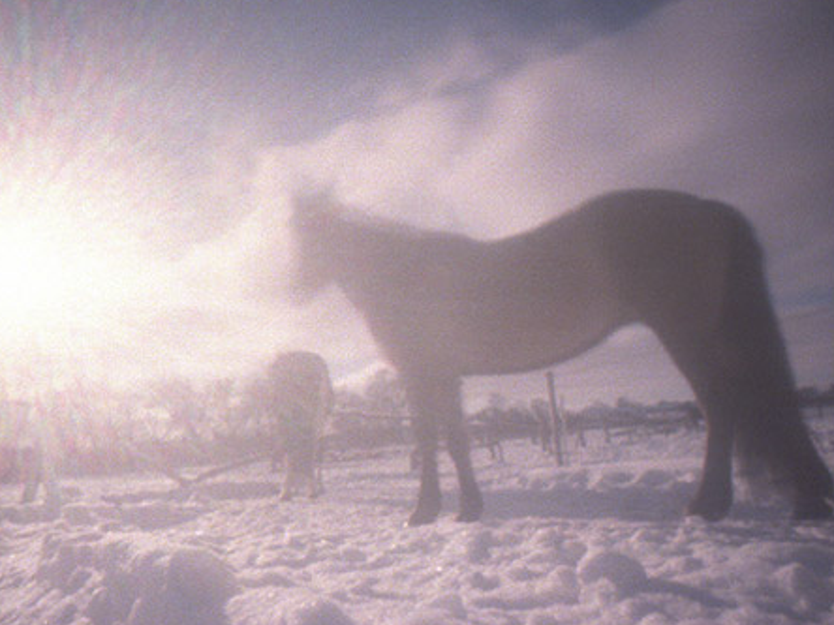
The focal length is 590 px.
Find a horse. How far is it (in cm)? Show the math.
Pixel: (570, 316)
Edges: (295, 259), (791, 372)
Size in pixels = sqrt((791 - 295)^2 + (372 - 259)^2) = 509 px
True size: about 220.0 cm
Depth = focal length * true size / size in pixels = 590 * 220.0 / 509 = 255.0 cm
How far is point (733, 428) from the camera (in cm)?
239.2
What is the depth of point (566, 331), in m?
2.58
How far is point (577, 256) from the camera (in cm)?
254.8
